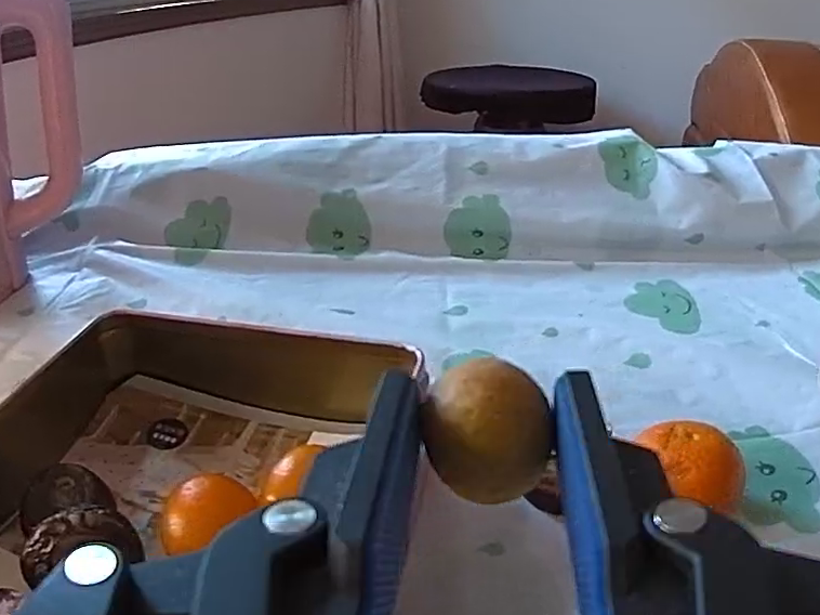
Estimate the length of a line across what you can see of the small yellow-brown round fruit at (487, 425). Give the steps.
Actual size ≈ 2.8 cm
Edge pixels: (487, 354), (487, 505)
Size in the image = 505 - 354 = 151 px
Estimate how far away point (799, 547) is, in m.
0.202
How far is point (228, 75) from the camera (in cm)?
174.1
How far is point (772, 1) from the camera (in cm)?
227.7
